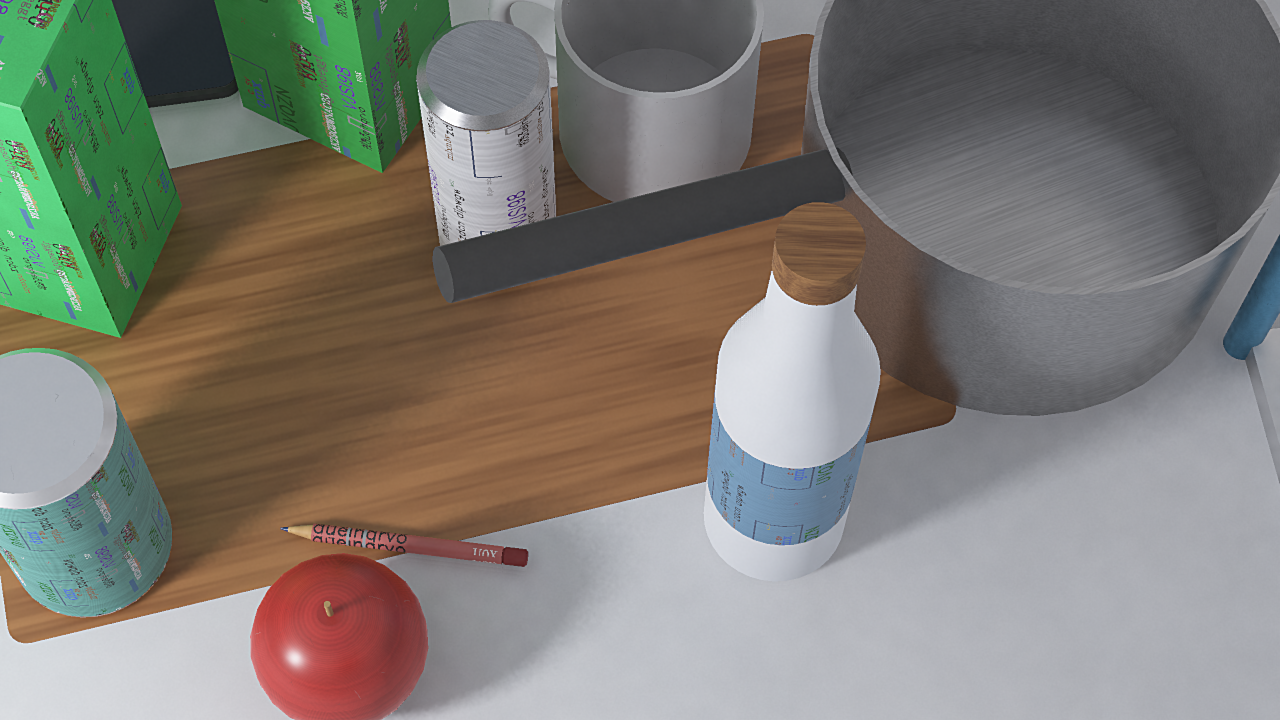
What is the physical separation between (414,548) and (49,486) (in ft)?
0.558

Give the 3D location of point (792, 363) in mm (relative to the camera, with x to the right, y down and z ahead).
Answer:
(53, 1, 756)

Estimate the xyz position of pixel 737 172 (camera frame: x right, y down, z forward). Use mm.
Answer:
(39, -74, 855)

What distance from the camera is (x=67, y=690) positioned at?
2.887ft

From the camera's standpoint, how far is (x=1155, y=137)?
1.002 metres

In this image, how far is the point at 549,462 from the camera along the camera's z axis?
36.55 inches

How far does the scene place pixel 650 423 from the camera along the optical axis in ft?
3.075

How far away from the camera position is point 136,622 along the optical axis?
89.4 cm

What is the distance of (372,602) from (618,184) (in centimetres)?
24.0

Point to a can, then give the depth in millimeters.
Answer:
(487, 129), 851 millimeters

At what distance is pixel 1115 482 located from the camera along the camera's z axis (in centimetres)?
92.7

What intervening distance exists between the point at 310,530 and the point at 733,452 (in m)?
0.199

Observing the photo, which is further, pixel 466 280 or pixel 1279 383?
pixel 1279 383

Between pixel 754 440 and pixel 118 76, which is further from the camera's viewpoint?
pixel 118 76

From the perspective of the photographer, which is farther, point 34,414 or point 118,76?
point 118,76

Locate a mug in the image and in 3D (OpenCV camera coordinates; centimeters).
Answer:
(656, 58), at (0.8, -14.2, 102.0)

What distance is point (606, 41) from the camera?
3.298 ft

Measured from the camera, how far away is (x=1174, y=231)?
3.213 feet

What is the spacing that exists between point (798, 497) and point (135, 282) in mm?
321
